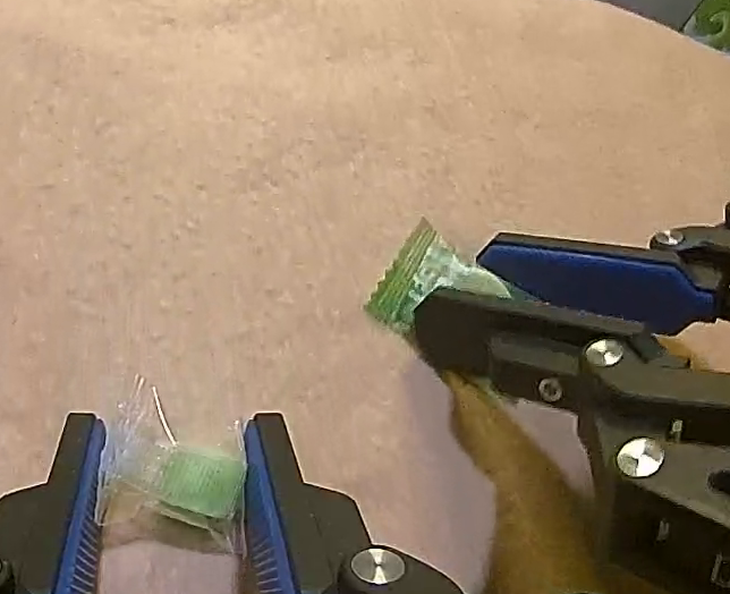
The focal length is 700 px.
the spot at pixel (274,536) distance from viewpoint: 0.09 meters
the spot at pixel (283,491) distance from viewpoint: 0.10 meters
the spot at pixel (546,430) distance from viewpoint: 0.17 meters
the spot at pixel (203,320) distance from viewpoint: 0.14 meters
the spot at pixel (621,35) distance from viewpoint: 0.29 meters
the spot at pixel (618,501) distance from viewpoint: 0.11 meters
